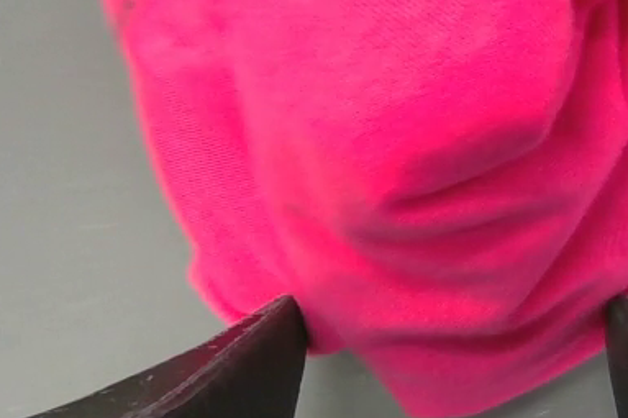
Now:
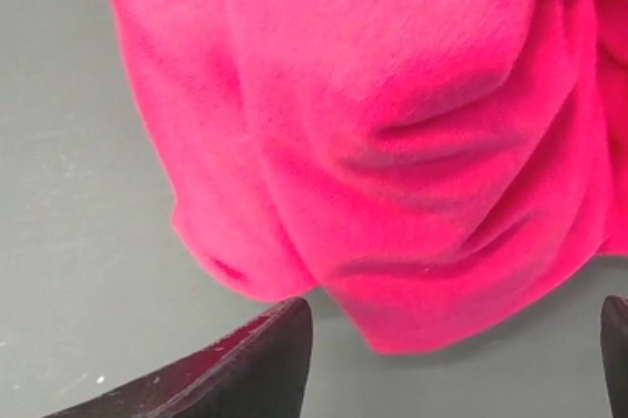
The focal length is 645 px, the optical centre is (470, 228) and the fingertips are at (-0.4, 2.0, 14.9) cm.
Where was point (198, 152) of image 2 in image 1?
[214, 207]
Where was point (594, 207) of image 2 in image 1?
out of view
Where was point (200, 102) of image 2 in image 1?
[215, 156]
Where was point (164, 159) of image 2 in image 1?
[181, 214]
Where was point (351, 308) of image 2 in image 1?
[383, 376]
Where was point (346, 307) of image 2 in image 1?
[378, 374]
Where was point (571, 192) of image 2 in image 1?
out of view
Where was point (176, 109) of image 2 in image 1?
[190, 162]
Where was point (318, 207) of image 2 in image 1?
[339, 277]
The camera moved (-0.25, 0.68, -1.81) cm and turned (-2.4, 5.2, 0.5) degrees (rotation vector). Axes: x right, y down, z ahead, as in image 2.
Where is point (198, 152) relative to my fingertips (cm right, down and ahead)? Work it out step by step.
In image 1: (214, 207)
Lens distortion: small
Corrected for the turn = (214, 207) rotated by (2.4, -5.2, -0.5) degrees = (143, 181)
Parallax in x = 143 - 198 = -55 px
Pixels from centre = 143 - 470 = -327 px
Depth = (focal length * move right - pixels from centre * move ahead) / parallax = (645 * (-0.25) - (-327) * (-1.81)) / (-55) = (-161.25 - 591.87) / (-55) = -753.12 / (-55) = 13.7 cm
Right of the camera = (x - centre x) * depth / focal length = (198 - 470) * 13.7 / 645 = -5.8 cm
Down from the camera = (y - centre y) * depth / focal length = (152 - 228) * 13.7 / 645 = -1.6 cm
From the fingertips = (right, down, depth) - fingertips = (-5.8, -1.6, 13.7) - (-0.4, 2.0, 14.9) = (-5.4, -3.6, -1.2) cm
If I closed now, would that point be between the fingertips? no
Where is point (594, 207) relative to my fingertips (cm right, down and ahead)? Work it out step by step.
In image 1: out of view, so can't triangulate
Depth by eye ≈ 16.4 cm
Right of the camera = (x - centre x) * depth / focal length = (594 - 470) * 16.4 / 645 = 3.2 cm
Down from the camera = (y - centre y) * depth / focal length = (207 - 228) * 16.4 / 645 = -0.5 cm
From the fingertips = (right, down, depth) - fingertips = (3.2, -0.5, 16.4) - (-0.4, 2.0, 14.9) = (3.6, -2.5, 1.5) cm
If I closed now, would that point be between the fingertips? no
